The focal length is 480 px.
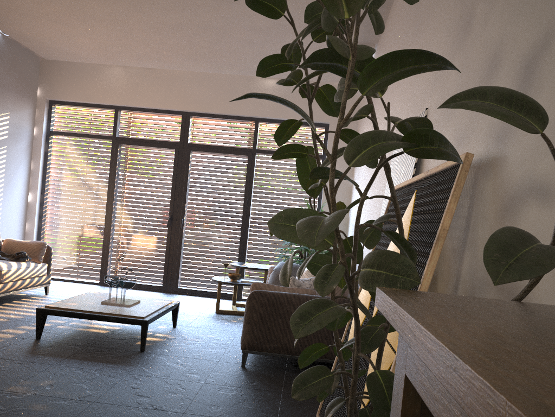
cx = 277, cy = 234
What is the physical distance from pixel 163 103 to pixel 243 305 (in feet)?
11.2

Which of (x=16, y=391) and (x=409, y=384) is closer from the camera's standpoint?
(x=409, y=384)

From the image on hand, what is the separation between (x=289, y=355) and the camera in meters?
4.17

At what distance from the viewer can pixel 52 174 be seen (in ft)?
25.9

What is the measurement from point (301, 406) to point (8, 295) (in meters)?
4.71

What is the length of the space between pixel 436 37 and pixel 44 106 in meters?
6.87

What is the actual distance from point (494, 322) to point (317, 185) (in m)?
0.99

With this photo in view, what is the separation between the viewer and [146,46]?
6.30m

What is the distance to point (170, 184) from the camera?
7.76 meters

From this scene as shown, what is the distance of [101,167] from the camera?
783 cm

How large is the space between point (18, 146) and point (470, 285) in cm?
744

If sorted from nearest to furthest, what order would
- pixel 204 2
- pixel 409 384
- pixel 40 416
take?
pixel 409 384 < pixel 40 416 < pixel 204 2

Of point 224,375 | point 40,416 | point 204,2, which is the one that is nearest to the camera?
point 40,416

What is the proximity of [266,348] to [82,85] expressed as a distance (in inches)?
225

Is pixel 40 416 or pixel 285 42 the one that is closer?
pixel 40 416

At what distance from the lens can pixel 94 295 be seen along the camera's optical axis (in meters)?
5.23

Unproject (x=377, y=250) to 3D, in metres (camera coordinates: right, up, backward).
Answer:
(0.22, -0.03, -1.06)

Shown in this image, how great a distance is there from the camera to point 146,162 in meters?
7.78

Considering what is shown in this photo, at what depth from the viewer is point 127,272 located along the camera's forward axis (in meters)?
4.91

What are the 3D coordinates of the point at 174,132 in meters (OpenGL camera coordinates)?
(-1.67, 1.65, -7.75)

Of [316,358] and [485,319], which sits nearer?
[485,319]

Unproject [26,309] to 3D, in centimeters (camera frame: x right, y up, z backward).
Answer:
(-291, -87, -557)

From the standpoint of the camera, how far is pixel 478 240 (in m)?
1.73
